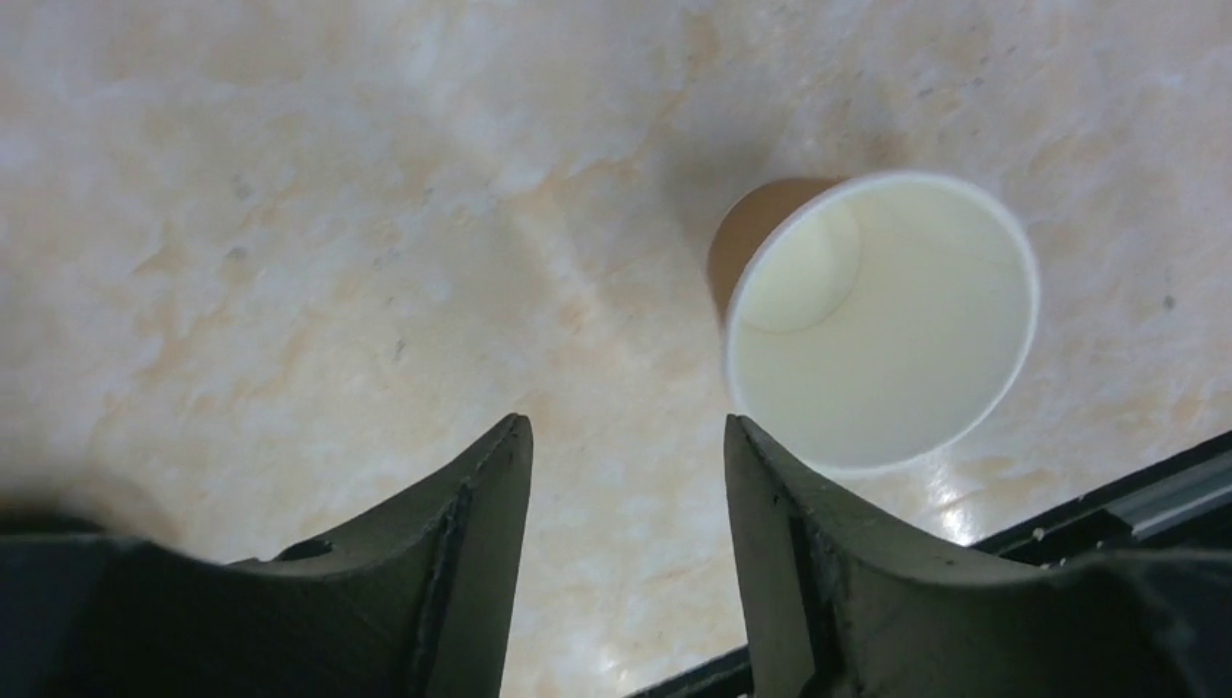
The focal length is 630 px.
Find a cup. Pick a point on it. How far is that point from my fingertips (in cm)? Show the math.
Where the fingertips would meet: pixel (626, 431), depth ~ 14.9 cm
Cup: pixel (875, 272), depth ~ 24.4 cm
Forward = object depth - fingertip depth = 24.4 - 14.9 = 9.5 cm
Right of the fingertips ~ 9.7 cm
Down from the fingertips ~ -4.9 cm
Straight-line distance = sqrt(forward**2 + right**2 + down**2) = sqrt(9.5**2 + 9.7**2 + (-4.9)**2) = 14.4 cm
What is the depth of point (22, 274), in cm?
23.5
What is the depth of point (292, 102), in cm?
22.0
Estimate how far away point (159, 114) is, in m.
0.218
